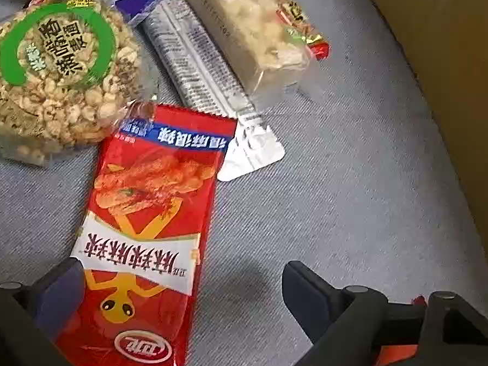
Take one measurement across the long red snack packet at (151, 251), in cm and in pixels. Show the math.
Actual size ≈ 5.4 cm
Edge pixels: (78, 235), (201, 262)
Size in the image = √((201 − 78)² + (262 − 235)²) = 126 px
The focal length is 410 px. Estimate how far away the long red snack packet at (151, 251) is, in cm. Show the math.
Depth = focal length × actual size ÷ size in the image = 410 × 5.4 ÷ 126 = 17.6 cm
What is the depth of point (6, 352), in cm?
6.9
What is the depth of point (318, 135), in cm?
22.1
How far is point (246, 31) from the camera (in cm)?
21.6
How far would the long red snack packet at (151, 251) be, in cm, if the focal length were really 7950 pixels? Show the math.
Depth = focal length × actual size ÷ size in the image = 7950 × 5.4 ÷ 126 = 340.7 cm
